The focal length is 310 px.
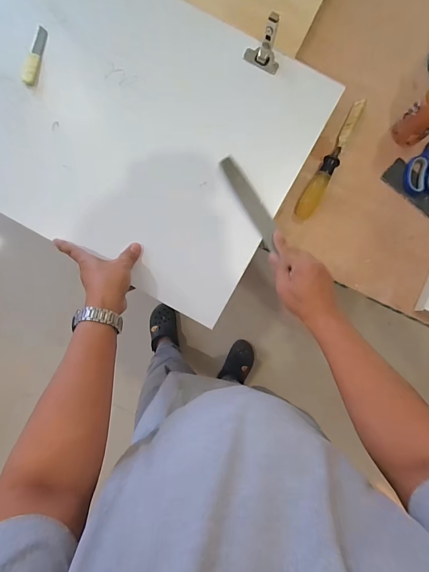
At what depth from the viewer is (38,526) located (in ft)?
0.758

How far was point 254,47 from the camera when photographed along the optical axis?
0.523m

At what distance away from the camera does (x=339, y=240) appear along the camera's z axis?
54.0cm

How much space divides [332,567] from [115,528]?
150 millimetres

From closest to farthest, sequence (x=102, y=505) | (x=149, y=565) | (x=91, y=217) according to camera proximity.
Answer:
(x=149, y=565) → (x=102, y=505) → (x=91, y=217)

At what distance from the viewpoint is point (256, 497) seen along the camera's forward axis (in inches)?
9.26

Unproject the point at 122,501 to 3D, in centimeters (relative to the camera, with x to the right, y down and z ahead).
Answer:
(-7.7, 18.0, 25.6)

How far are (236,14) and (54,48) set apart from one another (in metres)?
0.321

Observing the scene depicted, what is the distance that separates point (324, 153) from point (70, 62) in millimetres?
461

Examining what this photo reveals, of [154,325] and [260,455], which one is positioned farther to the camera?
[154,325]

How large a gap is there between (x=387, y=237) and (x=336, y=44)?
1.233 feet

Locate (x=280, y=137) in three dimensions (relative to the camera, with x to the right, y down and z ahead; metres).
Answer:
(0.120, -0.272, 0.560)

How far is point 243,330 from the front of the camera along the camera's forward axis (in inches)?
50.04

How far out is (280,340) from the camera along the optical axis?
4.096 feet

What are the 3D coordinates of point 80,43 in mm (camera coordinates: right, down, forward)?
(-225, -408, 515)

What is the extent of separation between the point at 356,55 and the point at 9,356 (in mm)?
2047

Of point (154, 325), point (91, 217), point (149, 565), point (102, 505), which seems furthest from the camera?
point (154, 325)

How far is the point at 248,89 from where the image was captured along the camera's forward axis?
1.750 ft

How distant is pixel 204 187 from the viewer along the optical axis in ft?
1.689

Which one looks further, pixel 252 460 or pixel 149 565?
pixel 252 460

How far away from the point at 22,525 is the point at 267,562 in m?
0.181

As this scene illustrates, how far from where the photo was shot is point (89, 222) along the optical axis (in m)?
0.499

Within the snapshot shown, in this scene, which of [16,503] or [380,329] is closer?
[16,503]
